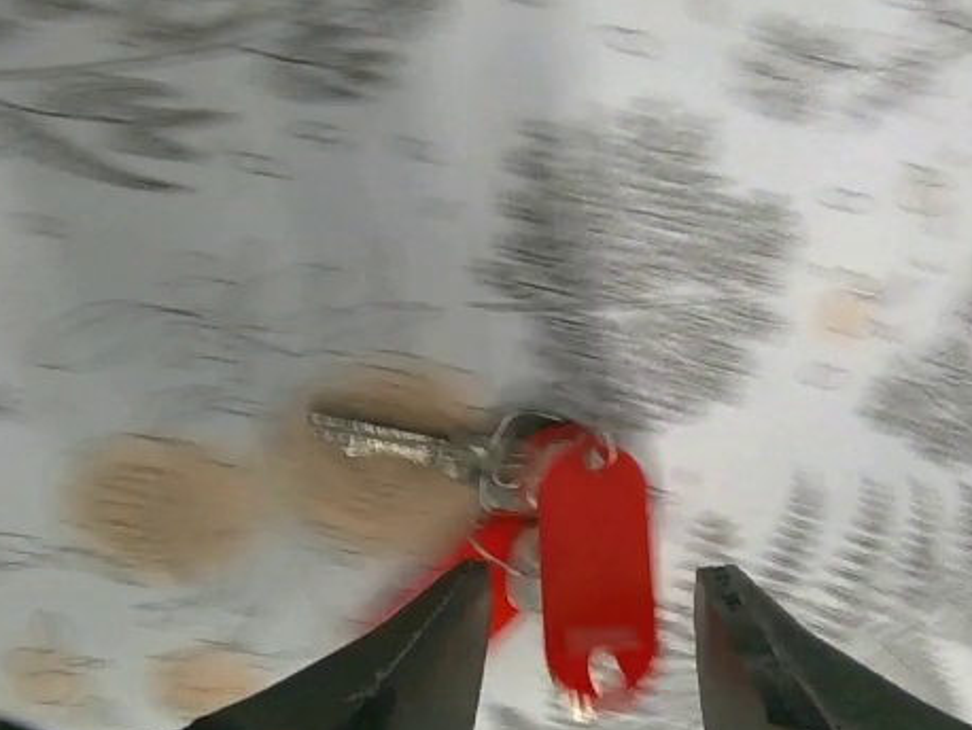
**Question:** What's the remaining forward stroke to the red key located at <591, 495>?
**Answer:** Still 0.6 inches.

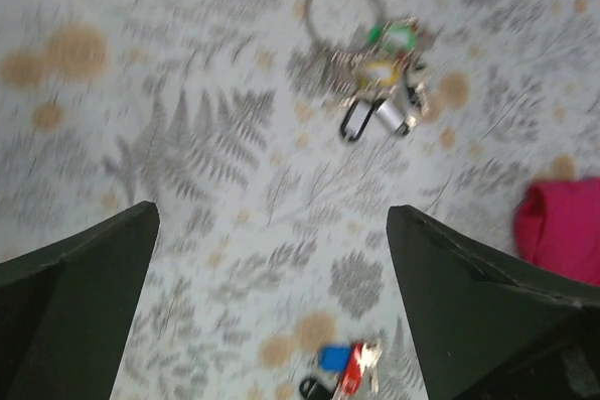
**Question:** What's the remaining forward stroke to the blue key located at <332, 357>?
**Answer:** Still 0.4 inches.

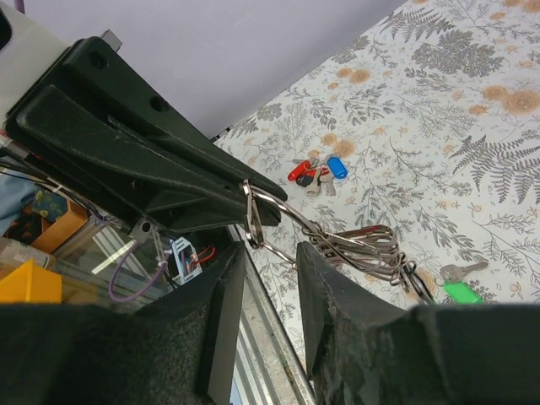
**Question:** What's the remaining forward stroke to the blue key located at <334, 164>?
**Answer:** Still 13.0 inches.

